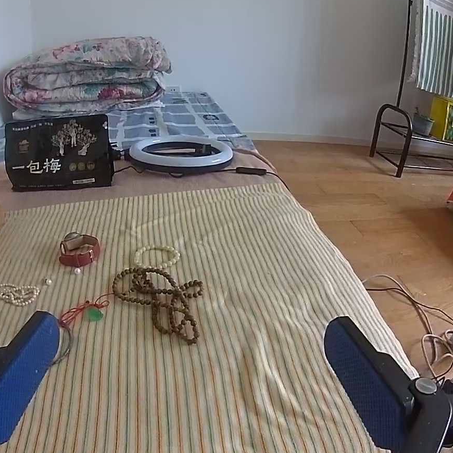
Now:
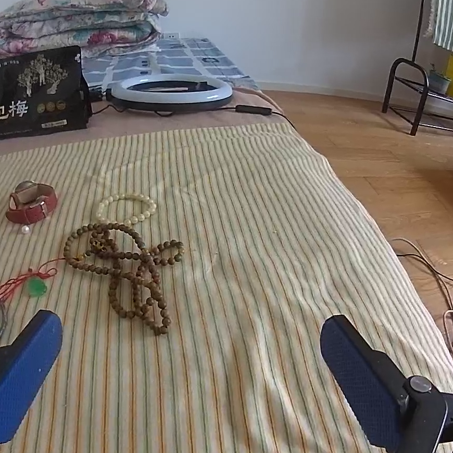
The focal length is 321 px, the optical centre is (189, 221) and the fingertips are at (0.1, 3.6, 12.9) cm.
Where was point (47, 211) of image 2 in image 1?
[93, 257]
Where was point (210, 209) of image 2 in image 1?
[220, 257]
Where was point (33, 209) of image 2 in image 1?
[83, 255]
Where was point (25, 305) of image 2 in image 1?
[87, 328]
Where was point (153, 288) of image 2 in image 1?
[186, 312]
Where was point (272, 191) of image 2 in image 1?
[267, 242]
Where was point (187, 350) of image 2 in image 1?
[211, 355]
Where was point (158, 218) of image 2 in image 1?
[182, 264]
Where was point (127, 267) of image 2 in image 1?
[163, 299]
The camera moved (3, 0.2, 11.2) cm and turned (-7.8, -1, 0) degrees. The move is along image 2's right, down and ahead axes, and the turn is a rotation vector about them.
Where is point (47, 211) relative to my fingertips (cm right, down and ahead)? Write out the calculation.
Match in image 1: (93, 257)
Lens distortion: too large to triangulate
Estimated depth ≈ 33.3 cm
Right of the camera ≈ -15.7 cm
Down from the camera ≈ -1.1 cm
Offset = (right, down, depth) - fingertips = (-15.7, -1.1, 33.3) - (0.1, 3.6, 12.9) = (-15.8, -4.7, 20.4) cm
Between the fingers? no
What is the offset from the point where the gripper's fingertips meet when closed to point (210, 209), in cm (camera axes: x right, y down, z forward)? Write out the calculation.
Match in image 1: (220, 257)
Lens distortion: too large to triangulate
Estimated depth ≈ 34.5 cm
Right of the camera = (x - centre x) * depth / focal length = (210 - 189) * 34.5 / 321 = 2.3 cm
Down from the camera = (y - centre y) * depth / focal length = (209 - 221) * 34.5 / 321 = -1.3 cm
Offset = (right, down, depth) - fingertips = (2.3, -1.3, 34.5) - (0.1, 3.6, 12.9) = (2.2, -4.9, 21.6) cm
Between the fingers? no
